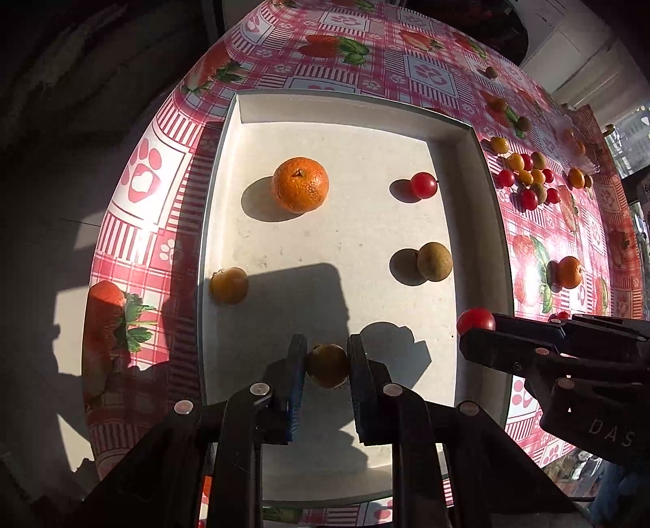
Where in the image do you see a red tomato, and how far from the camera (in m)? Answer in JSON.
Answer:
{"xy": [423, 185], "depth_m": 0.171}

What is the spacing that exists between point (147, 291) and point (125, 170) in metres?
0.085

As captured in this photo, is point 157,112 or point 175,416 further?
point 157,112

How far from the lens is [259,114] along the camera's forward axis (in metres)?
0.171

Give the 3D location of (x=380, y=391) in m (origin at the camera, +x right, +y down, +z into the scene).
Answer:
(0.018, 0.040, 0.080)

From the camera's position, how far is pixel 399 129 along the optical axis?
19.3 cm

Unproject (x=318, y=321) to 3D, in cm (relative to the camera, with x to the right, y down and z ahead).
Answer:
(-0.6, 2.9, 16.1)

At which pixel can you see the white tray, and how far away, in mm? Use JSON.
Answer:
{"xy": [493, 227], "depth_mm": 168}

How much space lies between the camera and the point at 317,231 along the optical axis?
0.559 feet

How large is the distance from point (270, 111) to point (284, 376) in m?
0.193

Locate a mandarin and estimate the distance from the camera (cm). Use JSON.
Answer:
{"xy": [299, 185], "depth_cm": 14.3}

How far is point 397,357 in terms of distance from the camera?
16.4 centimetres

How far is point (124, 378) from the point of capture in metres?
0.126

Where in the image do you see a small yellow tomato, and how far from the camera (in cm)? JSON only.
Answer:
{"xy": [228, 285], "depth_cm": 13.9}

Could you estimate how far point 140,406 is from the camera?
0.130 m

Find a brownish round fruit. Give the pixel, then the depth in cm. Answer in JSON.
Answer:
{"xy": [434, 261], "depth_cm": 15.6}

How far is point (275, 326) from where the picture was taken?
15.7 centimetres

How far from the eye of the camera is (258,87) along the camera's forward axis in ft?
0.617

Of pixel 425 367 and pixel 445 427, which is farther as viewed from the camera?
pixel 425 367

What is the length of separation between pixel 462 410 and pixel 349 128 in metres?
0.215

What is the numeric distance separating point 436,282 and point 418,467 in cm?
15.1

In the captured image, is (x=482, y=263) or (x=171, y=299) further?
(x=482, y=263)
